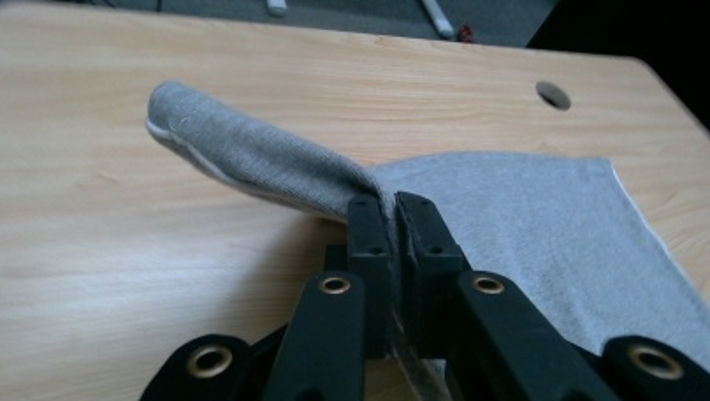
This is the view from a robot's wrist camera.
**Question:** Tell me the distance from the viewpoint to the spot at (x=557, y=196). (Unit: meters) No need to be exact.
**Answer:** It's 0.34 m away.

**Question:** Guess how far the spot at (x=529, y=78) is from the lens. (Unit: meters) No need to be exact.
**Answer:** The camera is 0.47 m from the spot at (x=529, y=78).

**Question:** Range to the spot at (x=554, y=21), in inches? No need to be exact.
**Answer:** Close to 54 in.

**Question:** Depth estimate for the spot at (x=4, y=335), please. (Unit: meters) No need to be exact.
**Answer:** 0.19 m from the camera.

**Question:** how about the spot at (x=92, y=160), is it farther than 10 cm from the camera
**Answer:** yes

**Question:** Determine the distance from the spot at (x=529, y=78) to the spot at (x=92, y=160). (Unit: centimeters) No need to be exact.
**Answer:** Roughly 47 cm.

